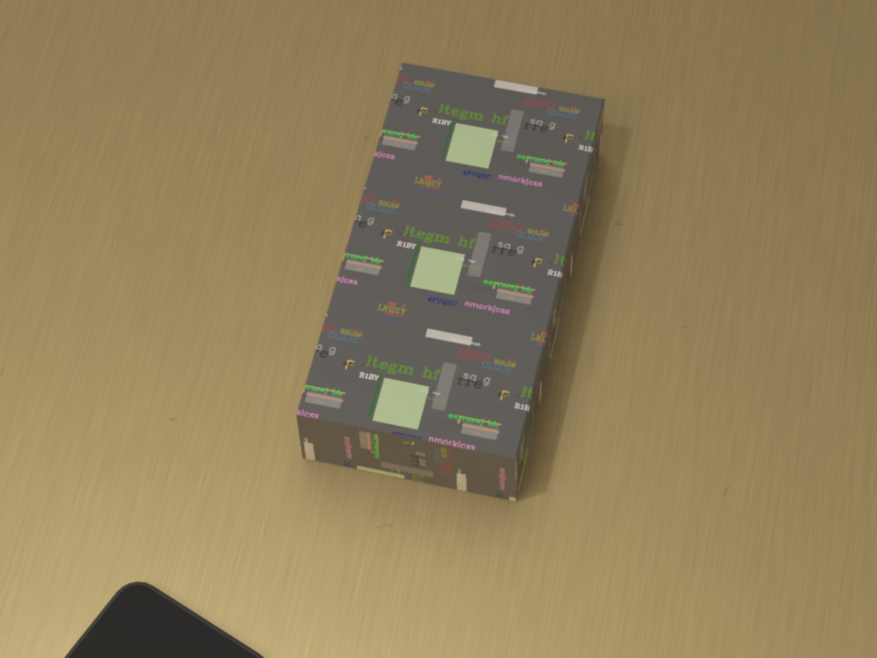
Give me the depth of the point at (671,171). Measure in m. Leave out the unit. 1.016
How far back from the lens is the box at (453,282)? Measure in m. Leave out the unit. 0.944
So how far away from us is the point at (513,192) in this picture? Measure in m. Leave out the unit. 0.965
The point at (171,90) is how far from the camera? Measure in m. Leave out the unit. 1.042
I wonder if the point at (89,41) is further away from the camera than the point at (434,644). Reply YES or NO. YES
